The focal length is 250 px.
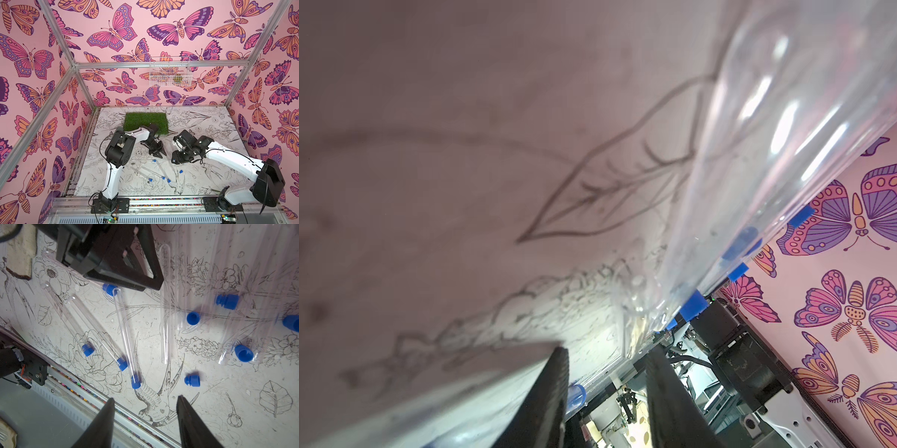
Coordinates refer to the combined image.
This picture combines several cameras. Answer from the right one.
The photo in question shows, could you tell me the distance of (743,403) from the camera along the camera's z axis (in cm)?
36.8

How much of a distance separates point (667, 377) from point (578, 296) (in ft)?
0.136

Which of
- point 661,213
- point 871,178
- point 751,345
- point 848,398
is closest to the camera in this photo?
point 661,213

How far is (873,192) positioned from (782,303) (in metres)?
0.314

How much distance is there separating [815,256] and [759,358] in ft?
1.062

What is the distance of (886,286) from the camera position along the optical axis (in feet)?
1.489

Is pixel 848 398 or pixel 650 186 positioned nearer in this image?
pixel 650 186

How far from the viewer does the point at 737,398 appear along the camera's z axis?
0.413 m

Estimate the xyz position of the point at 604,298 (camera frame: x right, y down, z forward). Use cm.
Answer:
(0.2, 2.4, 8.5)

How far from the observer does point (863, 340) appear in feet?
1.667

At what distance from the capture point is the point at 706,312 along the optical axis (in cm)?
41.8

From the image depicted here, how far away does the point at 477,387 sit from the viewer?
7.4cm

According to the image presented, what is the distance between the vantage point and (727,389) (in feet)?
1.231

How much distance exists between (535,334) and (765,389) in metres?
0.429

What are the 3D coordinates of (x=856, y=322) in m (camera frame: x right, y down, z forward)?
(0.546, 0.194, 0.508)

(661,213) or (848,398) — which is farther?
(848,398)

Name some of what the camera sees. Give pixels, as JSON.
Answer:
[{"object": "bare tube", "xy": [767, 134]}]

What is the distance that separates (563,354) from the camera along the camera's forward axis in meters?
0.088
